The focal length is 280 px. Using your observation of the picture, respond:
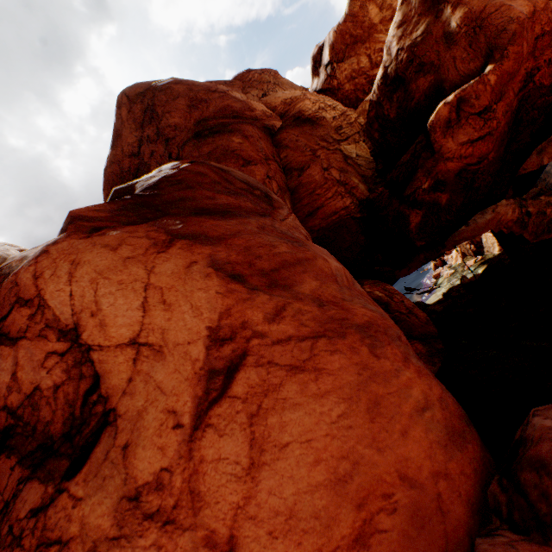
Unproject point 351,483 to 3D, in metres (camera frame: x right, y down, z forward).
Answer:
(1.57, 4.32, 5.75)

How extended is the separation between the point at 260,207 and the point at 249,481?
9.88 m

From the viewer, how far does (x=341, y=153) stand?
73.5 feet

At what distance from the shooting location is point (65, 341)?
7113 millimetres

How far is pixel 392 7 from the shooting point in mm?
25016

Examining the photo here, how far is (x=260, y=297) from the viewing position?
25.4 ft

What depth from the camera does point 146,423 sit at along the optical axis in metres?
6.12

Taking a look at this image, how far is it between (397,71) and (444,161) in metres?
6.86

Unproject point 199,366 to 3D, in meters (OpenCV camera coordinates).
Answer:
(-1.85, 2.19, 6.70)

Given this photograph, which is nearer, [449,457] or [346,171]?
[449,457]

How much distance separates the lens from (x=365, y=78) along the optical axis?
29.6 m

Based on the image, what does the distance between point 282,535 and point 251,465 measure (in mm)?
1248

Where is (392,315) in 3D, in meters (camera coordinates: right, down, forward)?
(6.64, 2.25, 15.80)

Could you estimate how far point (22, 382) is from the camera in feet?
23.0

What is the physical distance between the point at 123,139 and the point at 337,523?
33200 millimetres

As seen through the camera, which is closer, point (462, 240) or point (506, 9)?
point (506, 9)

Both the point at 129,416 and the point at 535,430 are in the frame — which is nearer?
the point at 129,416

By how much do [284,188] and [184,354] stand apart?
16414mm

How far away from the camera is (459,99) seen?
13.5m

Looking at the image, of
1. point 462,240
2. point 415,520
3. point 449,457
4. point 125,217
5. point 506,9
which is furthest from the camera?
point 462,240

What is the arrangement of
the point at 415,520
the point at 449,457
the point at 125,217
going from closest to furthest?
1. the point at 415,520
2. the point at 449,457
3. the point at 125,217

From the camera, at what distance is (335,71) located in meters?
30.2

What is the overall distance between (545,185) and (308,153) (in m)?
34.7
